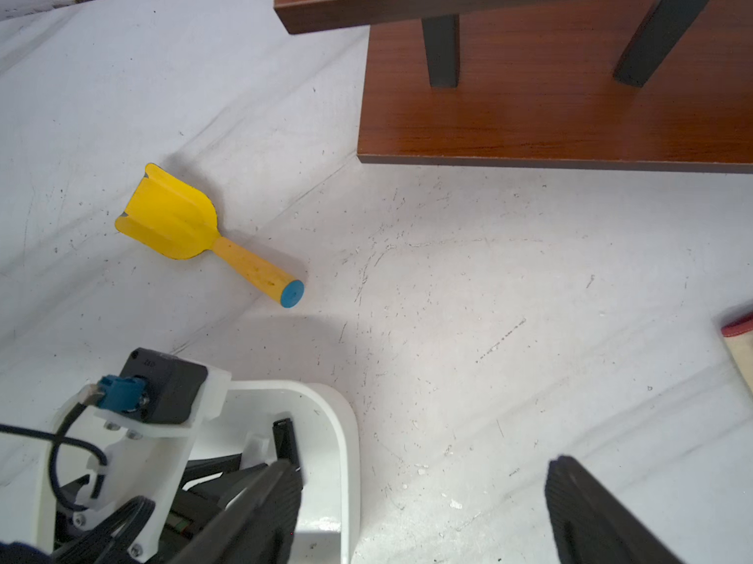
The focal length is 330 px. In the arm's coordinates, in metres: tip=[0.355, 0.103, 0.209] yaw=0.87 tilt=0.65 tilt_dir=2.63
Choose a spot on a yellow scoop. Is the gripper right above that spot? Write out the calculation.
Yellow scoop: at (192, 228)
Spot straight below the gripper: (452, 394)
Offset right in the picture: about -0.255 m
Offset up in the picture: about 0.142 m
Picture right, in the arm's axes = (cos(yaw), sin(yaw)) = (cos(0.87), sin(0.87)) = (0.645, 0.764)
Picture up, in the arm's axes = (-sin(yaw), cos(yaw)) = (-0.764, 0.645)
Move = offset right * picture right + offset up * picture up = -0.255 * (0.645, 0.764) + 0.142 * (-0.764, 0.645) = (-0.273, -0.103) m
New position = tip + move = (0.355, 0.103) + (-0.273, -0.103) = (0.082, 0.000) m
Distance to move = sqrt((-0.273)^2 + (-0.103)^2) = 0.292 m
Lined up (within 0.02 m)? 0.292 >= 0.02, so no
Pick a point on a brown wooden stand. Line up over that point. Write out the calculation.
Brown wooden stand: at (618, 100)
Spot straight below the gripper: (452, 394)
Offset right in the picture: about 0.142 m
Offset up in the picture: about 0.229 m
Picture right, in the arm's axes = (cos(yaw), sin(yaw)) = (cos(0.87), sin(0.87)) = (0.645, 0.764)
Picture up, in the arm's axes = (-sin(yaw), cos(yaw)) = (-0.764, 0.645)
Move = offset right * picture right + offset up * picture up = 0.142 * (0.645, 0.764) + 0.229 * (-0.764, 0.645) = (-0.083, 0.256) m
New position = tip + move = (0.355, 0.103) + (-0.083, 0.256) = (0.272, 0.359) m
Distance to move = sqrt((-0.083)^2 + 0.256^2) = 0.269 m
Lined up already (within 0.02 m)? 0.269 >= 0.02, so no
